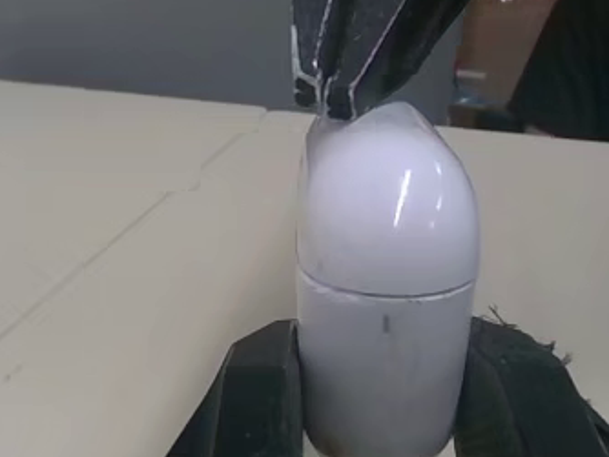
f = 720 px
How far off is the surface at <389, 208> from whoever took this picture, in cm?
The depth is 7.4 centimetres.
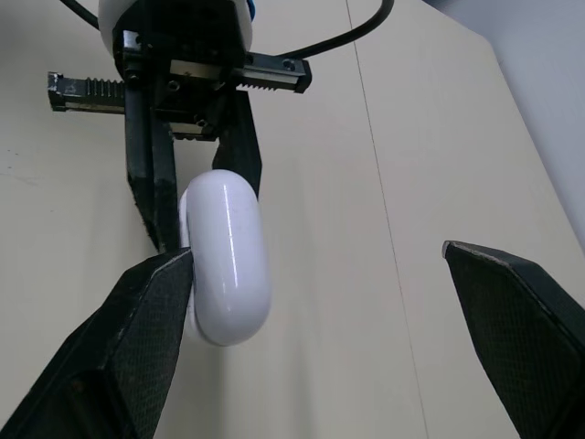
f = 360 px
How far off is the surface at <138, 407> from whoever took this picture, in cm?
The depth is 6.5 centimetres.
